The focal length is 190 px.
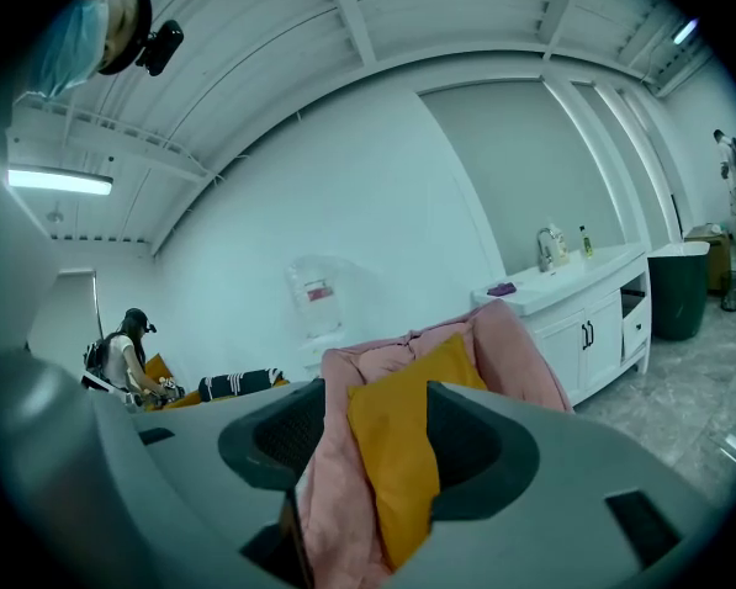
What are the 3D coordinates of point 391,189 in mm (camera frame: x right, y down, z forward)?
(156, -706, 1138)

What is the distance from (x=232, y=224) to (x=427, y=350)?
6.555 feet

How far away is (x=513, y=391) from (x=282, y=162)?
201.8 centimetres

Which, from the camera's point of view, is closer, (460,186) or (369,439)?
(369,439)

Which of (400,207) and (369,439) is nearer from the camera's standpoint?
(369,439)

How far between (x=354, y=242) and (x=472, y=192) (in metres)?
0.850

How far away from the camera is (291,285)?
101.5 cm

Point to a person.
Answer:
(123, 356)

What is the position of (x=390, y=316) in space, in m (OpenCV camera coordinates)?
(0.147, 0.143, 1.219)

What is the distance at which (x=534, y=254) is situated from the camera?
3.263ft

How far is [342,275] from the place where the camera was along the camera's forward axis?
1221 mm

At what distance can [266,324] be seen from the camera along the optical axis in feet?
4.895

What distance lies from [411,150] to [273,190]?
1.160 meters

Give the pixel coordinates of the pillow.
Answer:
(402, 461)

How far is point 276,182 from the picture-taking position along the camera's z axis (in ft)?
4.464

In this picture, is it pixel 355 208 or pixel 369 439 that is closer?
pixel 369 439

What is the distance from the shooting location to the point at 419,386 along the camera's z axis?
16.29 inches

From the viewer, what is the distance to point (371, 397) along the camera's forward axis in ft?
1.515

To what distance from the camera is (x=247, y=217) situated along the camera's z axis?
4.818ft
